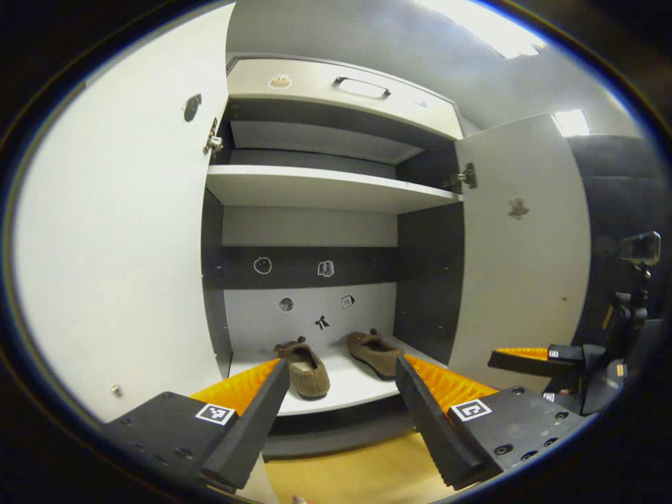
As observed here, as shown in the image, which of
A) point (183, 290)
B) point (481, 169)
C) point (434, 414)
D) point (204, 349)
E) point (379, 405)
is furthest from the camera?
point (379, 405)

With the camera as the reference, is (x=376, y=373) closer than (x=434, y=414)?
No

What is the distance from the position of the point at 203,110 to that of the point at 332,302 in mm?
553

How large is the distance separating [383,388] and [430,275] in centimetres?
31.9

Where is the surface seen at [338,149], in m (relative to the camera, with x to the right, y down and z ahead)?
(0.006, -0.312, 0.544)

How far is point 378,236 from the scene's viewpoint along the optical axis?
24.53 inches

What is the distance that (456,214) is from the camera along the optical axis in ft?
1.413

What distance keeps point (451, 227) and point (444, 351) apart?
327mm

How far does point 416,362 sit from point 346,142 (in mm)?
547

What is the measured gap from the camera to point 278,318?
0.544 m

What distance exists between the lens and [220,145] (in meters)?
0.259

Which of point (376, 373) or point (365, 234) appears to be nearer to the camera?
point (376, 373)

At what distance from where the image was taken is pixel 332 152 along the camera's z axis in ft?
1.855

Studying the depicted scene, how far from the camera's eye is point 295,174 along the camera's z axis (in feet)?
1.035

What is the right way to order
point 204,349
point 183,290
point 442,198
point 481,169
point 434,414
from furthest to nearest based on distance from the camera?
1. point 442,198
2. point 481,169
3. point 204,349
4. point 183,290
5. point 434,414

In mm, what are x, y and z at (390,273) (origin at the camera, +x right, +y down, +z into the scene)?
(161, 71, 638)

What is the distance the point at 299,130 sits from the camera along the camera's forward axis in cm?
43.2

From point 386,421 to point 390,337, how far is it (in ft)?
0.992

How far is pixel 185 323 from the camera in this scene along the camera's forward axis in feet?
0.600

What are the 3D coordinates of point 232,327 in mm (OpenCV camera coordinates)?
(-273, 224, 511)

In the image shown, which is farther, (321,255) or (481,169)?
(321,255)

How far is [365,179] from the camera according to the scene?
13.87 inches

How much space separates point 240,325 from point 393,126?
649 millimetres
